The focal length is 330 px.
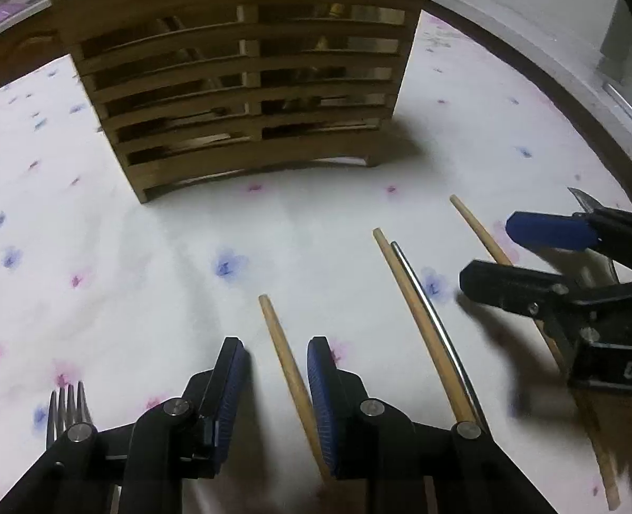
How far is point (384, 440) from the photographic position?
0.07 meters

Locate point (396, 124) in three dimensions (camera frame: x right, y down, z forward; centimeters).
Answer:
(5.8, -9.3, 21.2)

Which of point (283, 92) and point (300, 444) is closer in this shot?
point (300, 444)

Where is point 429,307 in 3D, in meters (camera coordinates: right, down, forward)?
(0.052, 0.022, 0.142)

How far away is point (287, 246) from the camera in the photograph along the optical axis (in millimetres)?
149

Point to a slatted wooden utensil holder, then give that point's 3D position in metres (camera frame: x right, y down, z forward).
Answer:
(243,83), at (-0.029, -0.074, 0.122)

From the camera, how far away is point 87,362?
107 millimetres

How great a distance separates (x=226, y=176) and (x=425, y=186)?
113 millimetres

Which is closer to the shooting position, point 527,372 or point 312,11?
point 312,11

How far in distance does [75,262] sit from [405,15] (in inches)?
7.63

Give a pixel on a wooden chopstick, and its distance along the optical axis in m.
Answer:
[288,368], 0.121 m

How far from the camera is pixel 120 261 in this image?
0.439 feet

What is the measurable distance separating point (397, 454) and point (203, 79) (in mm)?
143

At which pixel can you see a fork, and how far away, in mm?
(69, 412), 94 mm

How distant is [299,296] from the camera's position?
0.14 meters

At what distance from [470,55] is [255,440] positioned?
0.44 m

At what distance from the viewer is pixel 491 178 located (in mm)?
196

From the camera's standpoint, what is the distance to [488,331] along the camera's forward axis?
139 millimetres

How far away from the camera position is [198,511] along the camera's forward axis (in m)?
0.09

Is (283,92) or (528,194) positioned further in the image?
(528,194)
